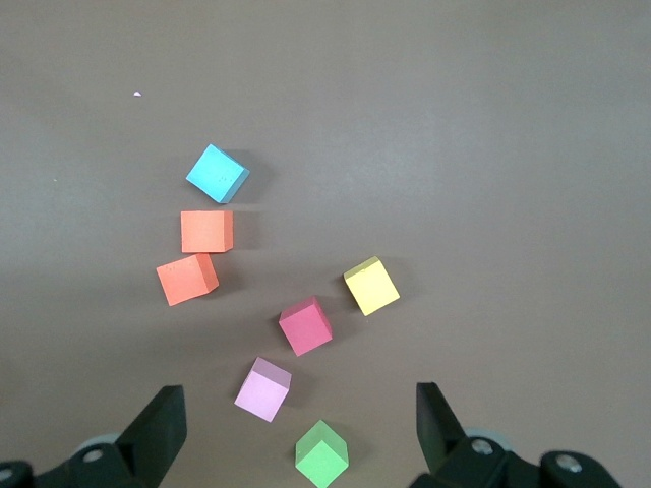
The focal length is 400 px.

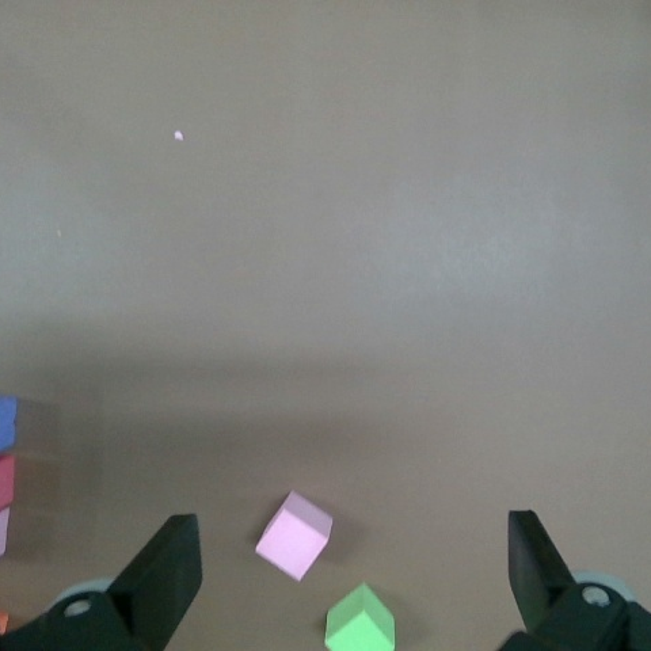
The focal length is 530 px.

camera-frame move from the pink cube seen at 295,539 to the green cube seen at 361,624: 76 mm right, 102 mm down and 5 mm forward
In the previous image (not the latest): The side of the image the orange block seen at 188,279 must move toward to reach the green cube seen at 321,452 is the right.
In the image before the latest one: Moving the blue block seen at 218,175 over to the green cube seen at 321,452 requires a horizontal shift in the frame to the right.
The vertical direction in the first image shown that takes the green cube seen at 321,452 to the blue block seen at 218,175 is up.
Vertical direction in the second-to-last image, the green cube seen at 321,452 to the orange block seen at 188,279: up.
